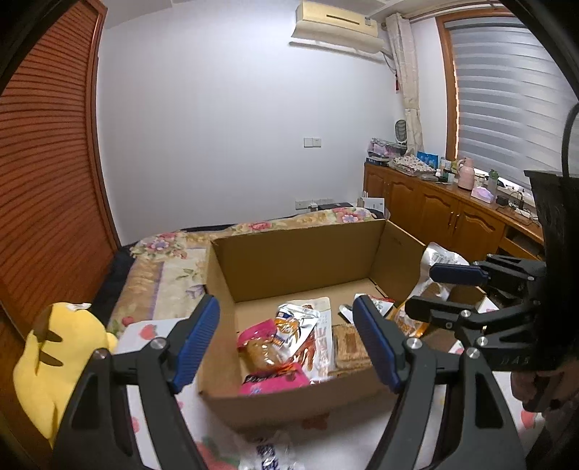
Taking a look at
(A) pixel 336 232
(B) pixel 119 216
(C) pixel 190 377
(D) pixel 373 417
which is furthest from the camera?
(B) pixel 119 216

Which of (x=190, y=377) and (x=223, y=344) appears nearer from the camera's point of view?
(x=190, y=377)

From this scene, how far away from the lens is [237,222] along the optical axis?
6.716ft

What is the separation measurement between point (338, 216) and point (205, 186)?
1.17 m

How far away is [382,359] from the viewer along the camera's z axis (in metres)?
0.07

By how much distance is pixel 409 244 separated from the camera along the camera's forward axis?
317 millimetres

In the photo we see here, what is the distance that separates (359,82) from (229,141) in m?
1.39

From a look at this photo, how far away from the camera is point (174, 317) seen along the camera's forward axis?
0.62m

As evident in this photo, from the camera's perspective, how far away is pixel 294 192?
6.817 ft

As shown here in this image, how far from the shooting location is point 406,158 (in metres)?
1.69

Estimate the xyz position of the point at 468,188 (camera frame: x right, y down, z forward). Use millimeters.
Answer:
(1330, -376, 1190)

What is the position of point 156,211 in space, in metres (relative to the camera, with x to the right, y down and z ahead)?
(-1.183, -0.256, 1.762)

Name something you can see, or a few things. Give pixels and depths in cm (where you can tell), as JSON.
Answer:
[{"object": "pink pack", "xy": [266, 361], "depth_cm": 23.7}, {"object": "silver pouch", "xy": [302, 319], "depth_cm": 30.8}, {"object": "yellow plush", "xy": [54, 357]}]

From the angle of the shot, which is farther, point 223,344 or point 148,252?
point 148,252

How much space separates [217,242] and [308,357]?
0.668ft

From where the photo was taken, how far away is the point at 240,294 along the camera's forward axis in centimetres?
36.0

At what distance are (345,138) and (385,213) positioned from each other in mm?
815

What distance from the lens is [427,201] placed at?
4.666ft
